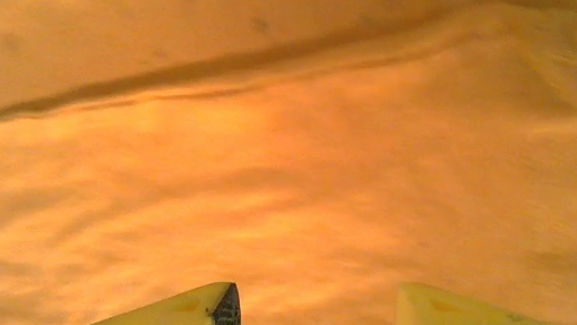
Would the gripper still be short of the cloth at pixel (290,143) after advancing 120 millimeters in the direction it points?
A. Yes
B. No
B
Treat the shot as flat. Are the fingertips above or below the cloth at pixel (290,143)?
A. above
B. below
B
